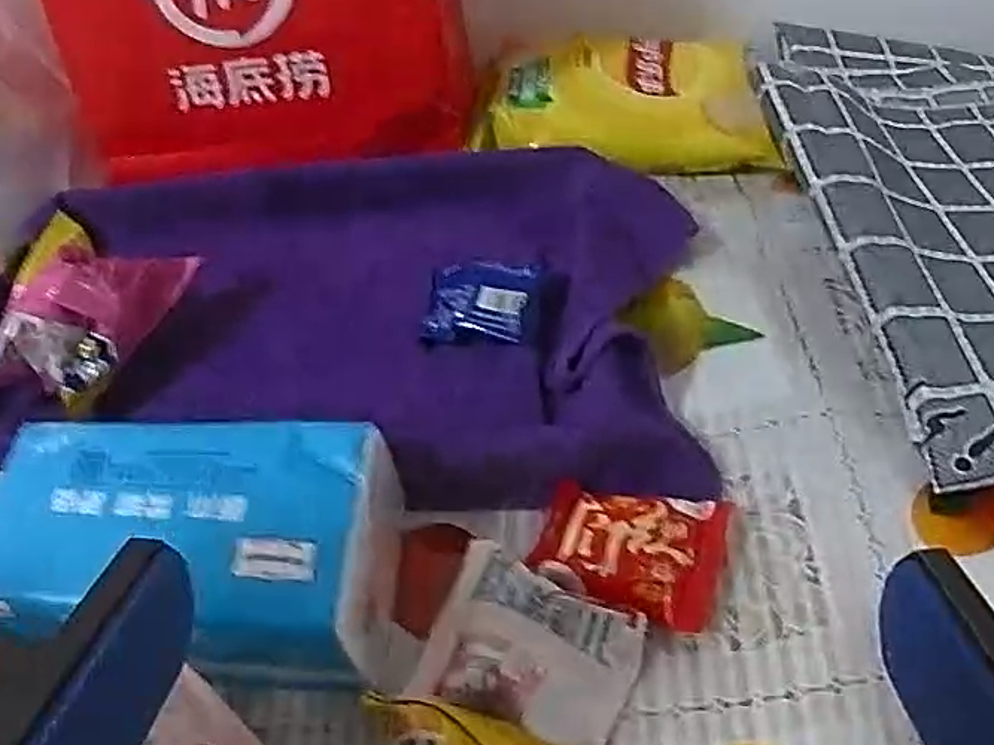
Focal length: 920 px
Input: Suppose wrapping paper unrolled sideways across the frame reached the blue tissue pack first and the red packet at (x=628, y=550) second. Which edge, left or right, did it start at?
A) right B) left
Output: B)
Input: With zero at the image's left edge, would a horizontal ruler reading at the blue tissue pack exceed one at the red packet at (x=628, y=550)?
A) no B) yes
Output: A)
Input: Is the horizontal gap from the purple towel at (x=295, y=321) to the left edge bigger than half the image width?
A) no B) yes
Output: A)
